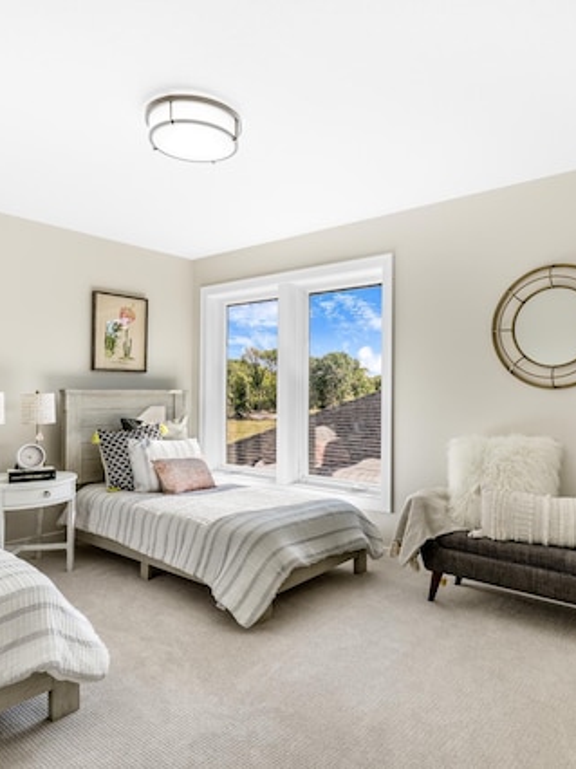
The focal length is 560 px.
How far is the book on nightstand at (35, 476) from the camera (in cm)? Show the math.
Opposite edges: (7, 476), (56, 474)
Actual span ≈ 31.4 cm
Span in pixels = √((56 − 7)² + (476 − 474)²) = 49 px
Distance from the camera = focal length × actual span / span in pixels = 560 × 31.4 / 49 = 358.9 cm
